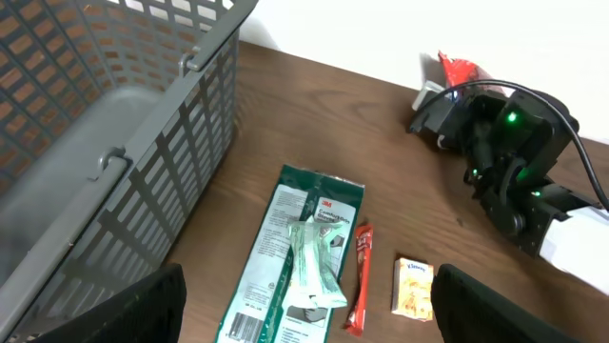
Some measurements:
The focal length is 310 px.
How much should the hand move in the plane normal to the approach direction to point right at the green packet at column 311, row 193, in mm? 9 right and 178 down
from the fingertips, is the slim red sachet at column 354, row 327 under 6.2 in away nope
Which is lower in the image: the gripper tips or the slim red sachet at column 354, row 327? the slim red sachet at column 354, row 327
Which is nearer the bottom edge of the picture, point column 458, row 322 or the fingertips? point column 458, row 322
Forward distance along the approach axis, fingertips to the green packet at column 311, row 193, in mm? 359
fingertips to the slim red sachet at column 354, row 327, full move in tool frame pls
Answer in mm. 63 right, 284 down and 199 forward
